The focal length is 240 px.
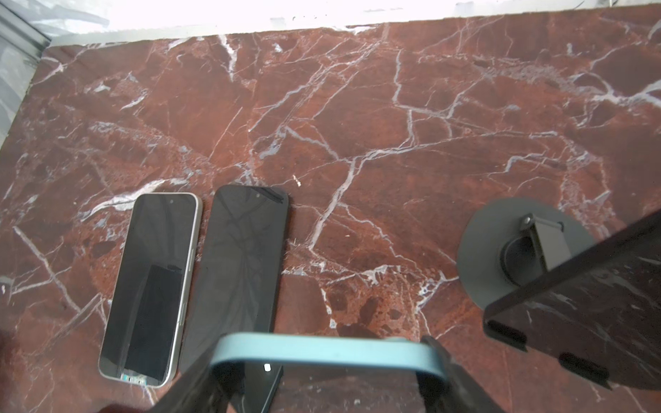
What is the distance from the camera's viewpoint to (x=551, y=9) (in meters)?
0.220

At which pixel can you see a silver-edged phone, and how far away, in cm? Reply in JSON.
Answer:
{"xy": [152, 282], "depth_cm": 20.2}

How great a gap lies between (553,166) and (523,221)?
0.157 feet

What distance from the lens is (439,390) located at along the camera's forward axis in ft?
0.253

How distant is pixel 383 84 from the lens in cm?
22.1

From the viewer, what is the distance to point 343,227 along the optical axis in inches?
7.66

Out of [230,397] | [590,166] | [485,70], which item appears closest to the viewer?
[230,397]

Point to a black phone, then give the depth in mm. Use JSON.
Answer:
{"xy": [241, 275], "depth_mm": 190}

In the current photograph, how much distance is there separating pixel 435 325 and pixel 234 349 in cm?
14.6

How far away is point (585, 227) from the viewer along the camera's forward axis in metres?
0.168

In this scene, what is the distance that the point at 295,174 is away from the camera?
213 millimetres

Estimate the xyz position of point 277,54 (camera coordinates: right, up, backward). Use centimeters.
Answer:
(-5.6, 14.8, -25.0)

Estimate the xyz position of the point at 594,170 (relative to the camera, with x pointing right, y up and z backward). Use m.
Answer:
(0.185, 0.024, -0.176)

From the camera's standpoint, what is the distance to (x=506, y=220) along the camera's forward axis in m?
0.176

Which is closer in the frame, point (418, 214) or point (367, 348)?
point (367, 348)

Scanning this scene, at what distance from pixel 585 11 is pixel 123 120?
451 millimetres

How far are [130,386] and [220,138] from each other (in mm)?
215

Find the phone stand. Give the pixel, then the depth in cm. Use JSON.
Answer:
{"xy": [485, 260], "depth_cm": 17.2}

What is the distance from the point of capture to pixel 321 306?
0.182 metres

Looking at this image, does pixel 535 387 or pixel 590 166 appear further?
pixel 590 166
